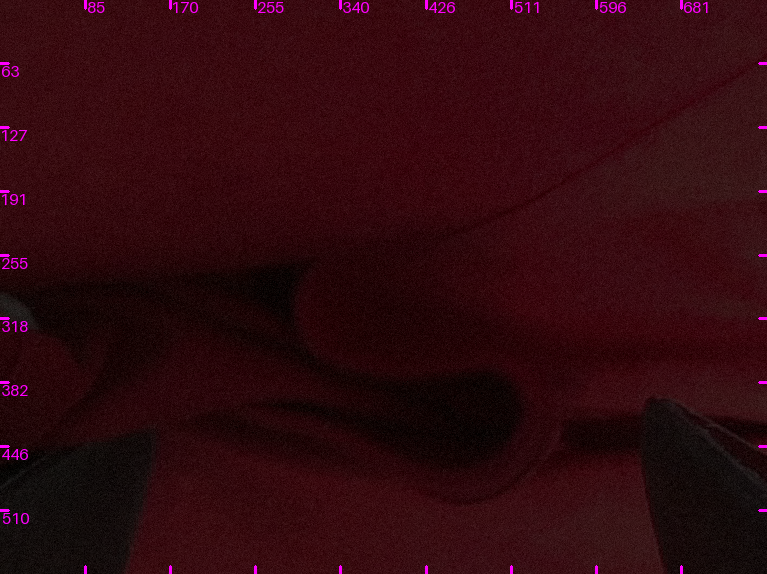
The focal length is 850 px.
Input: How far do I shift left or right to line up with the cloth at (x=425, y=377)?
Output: 6 millimeters to the right.
